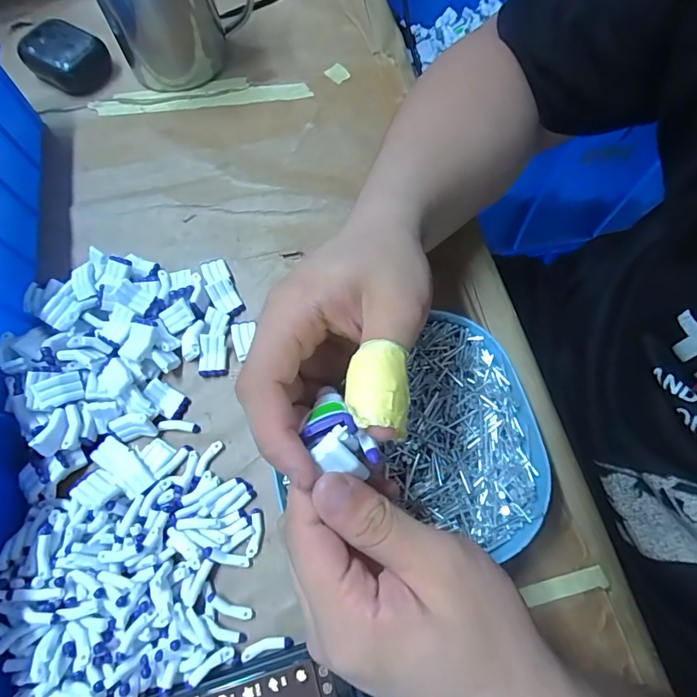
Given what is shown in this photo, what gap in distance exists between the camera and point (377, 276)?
0.192m

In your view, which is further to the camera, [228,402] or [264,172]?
[264,172]

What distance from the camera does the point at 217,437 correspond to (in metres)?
0.287

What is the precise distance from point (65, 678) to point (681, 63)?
42.1 centimetres

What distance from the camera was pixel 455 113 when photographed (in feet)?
0.924

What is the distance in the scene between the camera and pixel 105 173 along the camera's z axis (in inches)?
14.27

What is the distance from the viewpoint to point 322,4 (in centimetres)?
42.6

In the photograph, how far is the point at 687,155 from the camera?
238 millimetres

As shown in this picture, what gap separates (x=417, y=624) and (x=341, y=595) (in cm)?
2.7

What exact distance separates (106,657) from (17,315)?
0.210m

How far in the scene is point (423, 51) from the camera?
737 millimetres

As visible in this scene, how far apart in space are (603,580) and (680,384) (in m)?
0.113

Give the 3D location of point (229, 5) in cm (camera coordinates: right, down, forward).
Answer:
(-11.2, -32.5, 42.8)

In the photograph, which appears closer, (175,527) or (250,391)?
(250,391)

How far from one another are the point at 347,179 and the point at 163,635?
31.4 cm

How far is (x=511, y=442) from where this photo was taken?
261 millimetres

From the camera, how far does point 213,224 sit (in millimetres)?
341

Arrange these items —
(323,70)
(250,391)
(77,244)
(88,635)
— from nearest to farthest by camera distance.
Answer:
(250,391) < (88,635) < (77,244) < (323,70)

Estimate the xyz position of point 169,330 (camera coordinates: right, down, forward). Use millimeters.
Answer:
(-121, -12, 308)

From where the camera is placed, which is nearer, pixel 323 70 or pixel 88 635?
pixel 88 635

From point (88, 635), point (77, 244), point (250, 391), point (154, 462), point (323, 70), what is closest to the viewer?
point (250, 391)

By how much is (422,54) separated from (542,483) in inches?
28.92

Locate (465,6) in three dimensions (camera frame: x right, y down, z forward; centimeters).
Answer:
(20.9, -61.3, 81.7)
